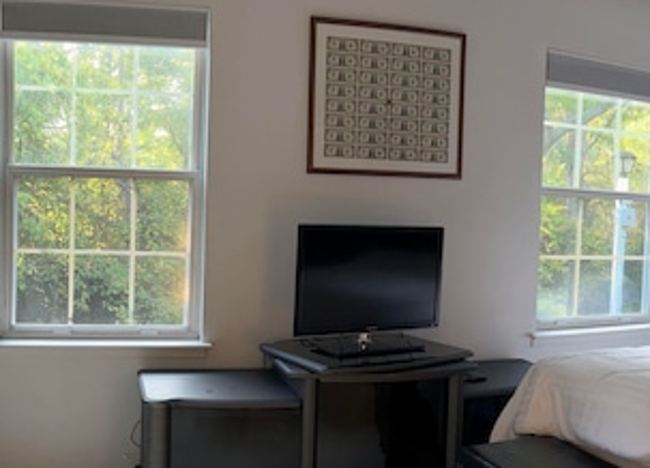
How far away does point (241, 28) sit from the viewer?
352cm

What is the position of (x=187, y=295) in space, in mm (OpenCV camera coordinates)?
(-603, 281, 3626)

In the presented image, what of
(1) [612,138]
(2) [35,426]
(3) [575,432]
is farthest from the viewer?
(1) [612,138]

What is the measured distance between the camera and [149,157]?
3.61 m

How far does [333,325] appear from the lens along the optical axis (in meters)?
3.30

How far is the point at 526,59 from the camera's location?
3.86 meters

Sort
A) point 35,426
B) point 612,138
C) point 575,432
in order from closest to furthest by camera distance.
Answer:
point 575,432 → point 35,426 → point 612,138

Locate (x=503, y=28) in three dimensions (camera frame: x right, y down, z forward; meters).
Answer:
(0.89, -1.02, 3.80)

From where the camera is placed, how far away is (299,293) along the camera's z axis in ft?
10.7

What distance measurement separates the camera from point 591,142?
417 cm

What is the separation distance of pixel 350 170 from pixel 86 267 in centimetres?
124

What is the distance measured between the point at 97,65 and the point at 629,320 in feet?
10.2

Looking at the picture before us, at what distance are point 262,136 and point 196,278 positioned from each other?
2.31ft

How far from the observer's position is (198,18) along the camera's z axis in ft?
11.6

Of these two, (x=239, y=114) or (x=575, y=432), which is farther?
(x=239, y=114)

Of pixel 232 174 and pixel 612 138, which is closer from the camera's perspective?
pixel 232 174

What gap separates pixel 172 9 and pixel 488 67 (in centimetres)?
149

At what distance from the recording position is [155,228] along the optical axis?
11.9 feet

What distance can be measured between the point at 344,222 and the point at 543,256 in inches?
47.2

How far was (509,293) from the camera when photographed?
3.90m

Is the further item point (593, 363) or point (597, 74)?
point (597, 74)

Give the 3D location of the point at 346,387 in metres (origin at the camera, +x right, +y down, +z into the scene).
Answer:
(0.09, 0.61, 3.07)

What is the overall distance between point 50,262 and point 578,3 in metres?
2.87
